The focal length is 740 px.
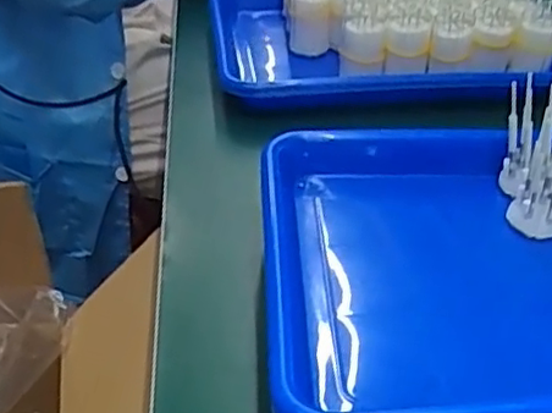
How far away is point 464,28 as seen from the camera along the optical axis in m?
0.675

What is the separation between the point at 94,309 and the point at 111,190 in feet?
1.368

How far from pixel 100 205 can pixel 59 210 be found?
69 millimetres

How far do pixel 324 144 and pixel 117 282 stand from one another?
301 millimetres

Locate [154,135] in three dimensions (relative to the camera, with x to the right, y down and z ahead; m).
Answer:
(-0.166, -0.096, 1.064)

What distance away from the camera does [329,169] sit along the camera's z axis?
1.651 ft

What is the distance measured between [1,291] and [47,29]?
0.491 metres

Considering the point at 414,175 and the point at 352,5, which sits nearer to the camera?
the point at 414,175

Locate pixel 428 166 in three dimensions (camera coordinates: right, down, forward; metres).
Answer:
(0.106, -0.027, 0.509)

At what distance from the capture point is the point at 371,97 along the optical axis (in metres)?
0.666

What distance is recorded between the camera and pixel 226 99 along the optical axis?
0.659 metres

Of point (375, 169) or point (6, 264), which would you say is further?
point (6, 264)

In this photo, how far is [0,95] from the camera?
1029mm

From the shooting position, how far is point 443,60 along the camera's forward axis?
67.2cm

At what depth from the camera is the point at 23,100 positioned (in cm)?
103.1

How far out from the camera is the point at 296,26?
769mm

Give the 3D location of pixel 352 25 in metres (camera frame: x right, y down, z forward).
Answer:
(0.070, -0.159, 0.670)

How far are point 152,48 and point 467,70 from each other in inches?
21.88

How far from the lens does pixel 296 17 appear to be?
0.755m

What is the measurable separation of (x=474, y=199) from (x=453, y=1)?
0.294 m
